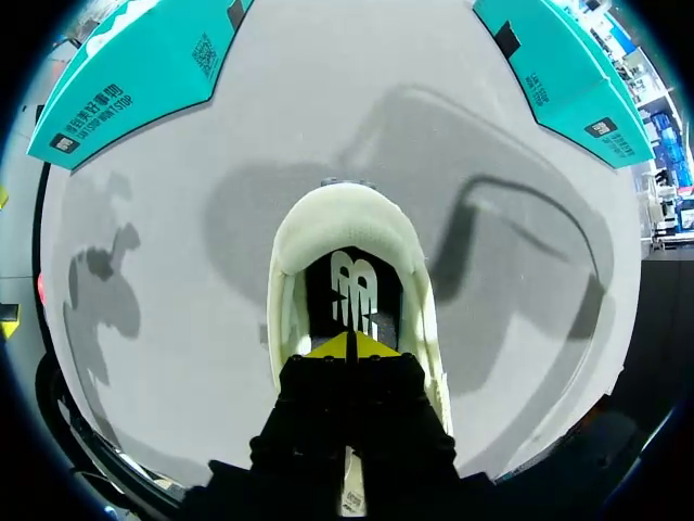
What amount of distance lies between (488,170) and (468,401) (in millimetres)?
243

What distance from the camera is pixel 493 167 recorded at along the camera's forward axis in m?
0.189

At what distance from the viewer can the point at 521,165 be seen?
0.192 m

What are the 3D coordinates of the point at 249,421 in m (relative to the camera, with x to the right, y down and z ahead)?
(-0.102, 0.176, 0.172)

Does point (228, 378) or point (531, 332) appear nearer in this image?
point (228, 378)

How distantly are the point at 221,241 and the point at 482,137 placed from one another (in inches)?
10.58

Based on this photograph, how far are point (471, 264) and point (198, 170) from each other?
10.39 inches

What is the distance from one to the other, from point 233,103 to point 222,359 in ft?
0.809

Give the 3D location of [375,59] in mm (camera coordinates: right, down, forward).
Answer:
(28, -206, 183)

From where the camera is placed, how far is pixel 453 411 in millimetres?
185

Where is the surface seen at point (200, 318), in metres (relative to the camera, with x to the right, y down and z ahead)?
(-0.136, 0.062, 0.170)

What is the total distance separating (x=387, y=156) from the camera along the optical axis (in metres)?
0.182

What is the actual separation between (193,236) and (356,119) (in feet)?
0.584

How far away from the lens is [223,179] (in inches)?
6.81

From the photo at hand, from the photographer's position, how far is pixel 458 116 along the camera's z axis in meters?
0.187

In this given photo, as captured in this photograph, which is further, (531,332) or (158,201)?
(531,332)

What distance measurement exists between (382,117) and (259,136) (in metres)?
0.111

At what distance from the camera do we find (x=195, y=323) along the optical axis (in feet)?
0.557

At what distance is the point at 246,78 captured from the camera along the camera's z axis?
0.174m

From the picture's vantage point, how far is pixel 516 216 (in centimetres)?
19.0
